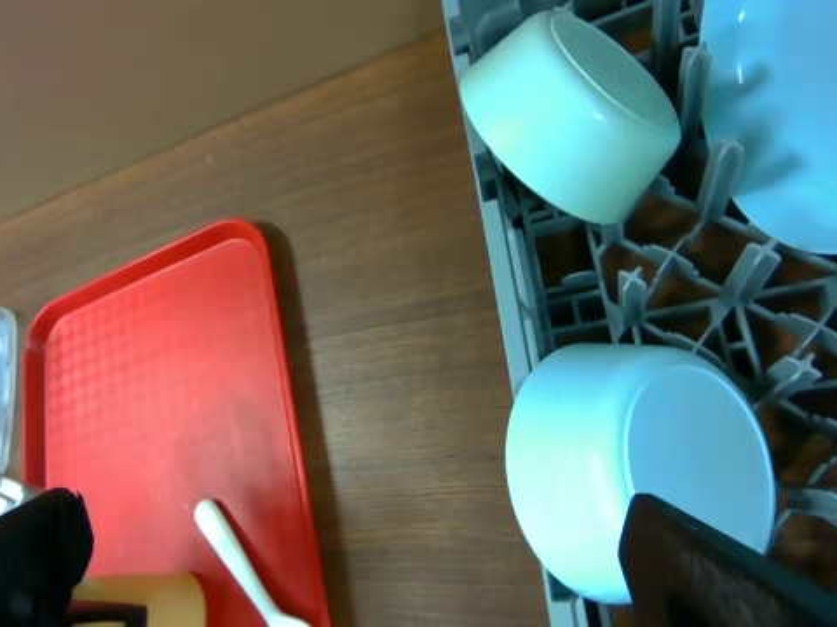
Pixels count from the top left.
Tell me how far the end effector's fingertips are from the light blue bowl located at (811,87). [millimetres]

314

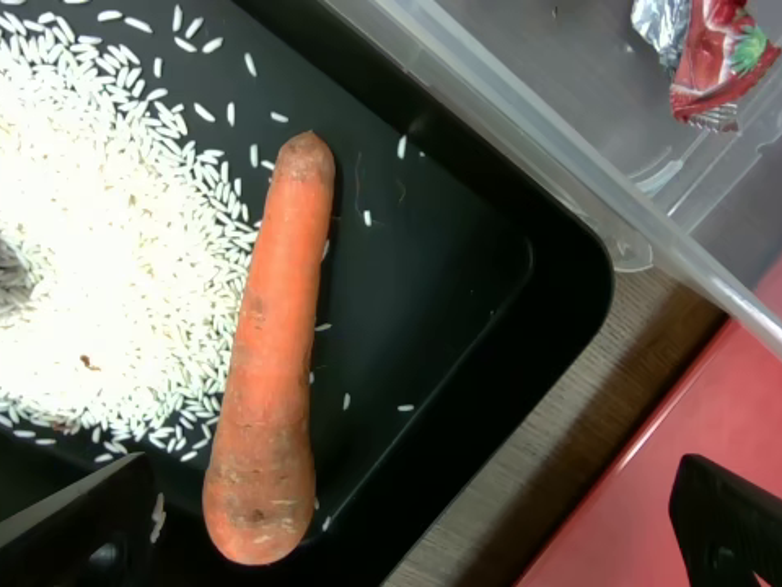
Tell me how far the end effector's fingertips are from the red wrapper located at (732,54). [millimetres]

155

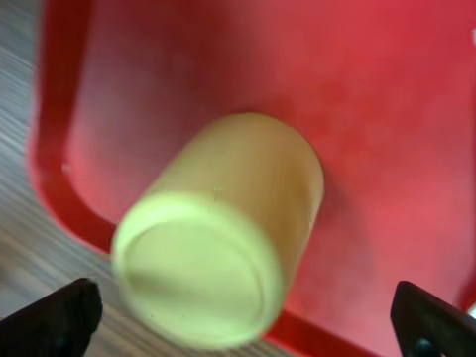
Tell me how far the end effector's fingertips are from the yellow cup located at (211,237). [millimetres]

20

